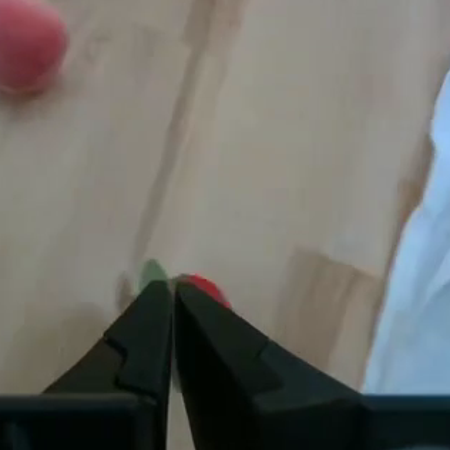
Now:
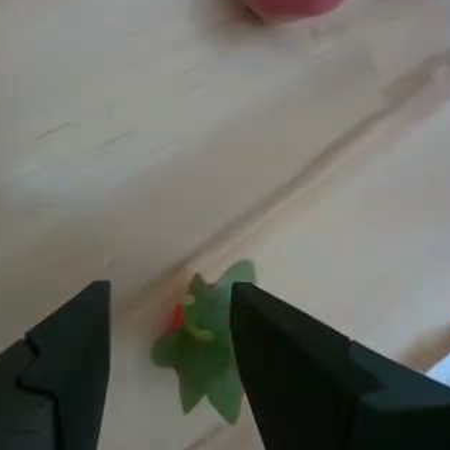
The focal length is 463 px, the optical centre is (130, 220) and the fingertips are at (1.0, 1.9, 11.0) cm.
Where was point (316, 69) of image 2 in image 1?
[113, 79]
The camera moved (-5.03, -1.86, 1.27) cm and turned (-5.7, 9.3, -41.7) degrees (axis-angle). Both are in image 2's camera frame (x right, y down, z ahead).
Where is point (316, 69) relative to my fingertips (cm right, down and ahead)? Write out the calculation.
Match in image 1: (113, 79)
Lens distortion: small
Without the rotation = (113, 79) rotated by (5.7, -9.3, 41.7) degrees = (161, 30)
Disparity in x = 161 - 316 = -155 px
Pixels from centre = 161 - 130 = 31 px
Depth = (focal length * move right - pixels from centre * move ahead) / disparity = (463 * (-5.03) - 31 * 1.27) / (-155) = (-2328.89 - 39.37) / (-155) = -2368.26 / (-155) = 15.3 cm
Right of the camera = (x - centre x) * depth / focal length = (316 - 130) * 15.3 / 463 = 6.1 cm
Down from the camera = (y - centre y) * depth / focal length = (69 - 220) * 15.3 / 463 = -5.0 cm
Offset = (right, down, depth) - fingertips = (6.1, -5.0, 15.3) - (1.0, 1.9, 11.0) = (5.1, -6.9, 4.3) cm
Between the fingers? no
